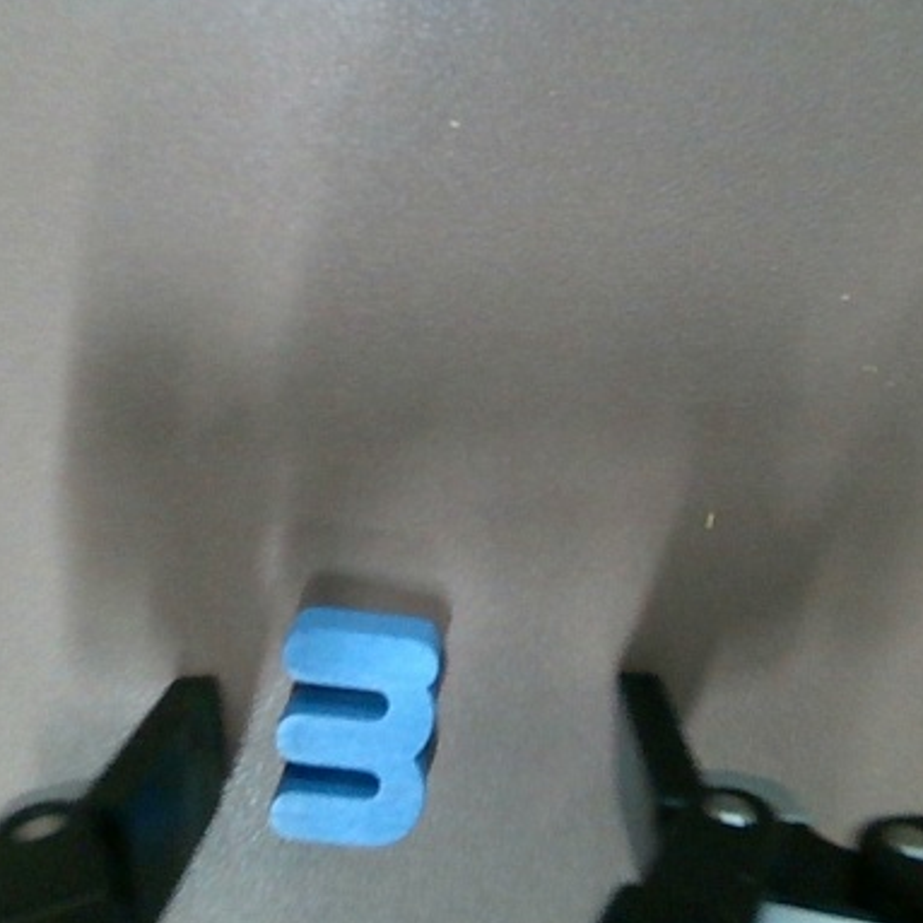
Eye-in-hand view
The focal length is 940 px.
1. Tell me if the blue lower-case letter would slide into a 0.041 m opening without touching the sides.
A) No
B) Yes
B)
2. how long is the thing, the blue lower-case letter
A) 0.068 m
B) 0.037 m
B)
